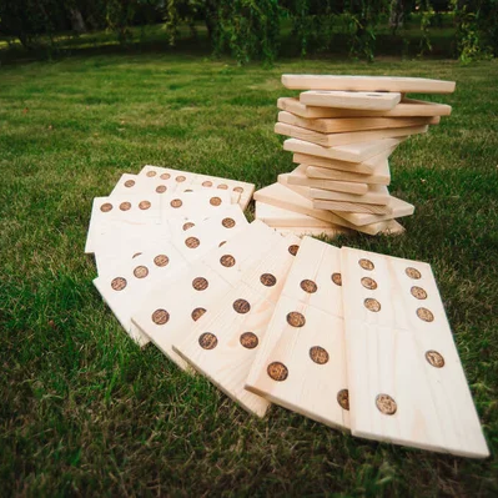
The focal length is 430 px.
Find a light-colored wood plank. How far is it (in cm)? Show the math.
Location: (403, 360)
Edges: (366, 252), (438, 449)
Apparent size = √((438 − 366)² + (449 − 252)²) = 210 px
Physical size ≈ 25.0 cm
Distance = focal length × physical size / apparent size = 430 × 25.0 / 210 = 51.2 cm
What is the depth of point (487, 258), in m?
0.725
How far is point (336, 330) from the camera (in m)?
0.551
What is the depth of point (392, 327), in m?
0.545
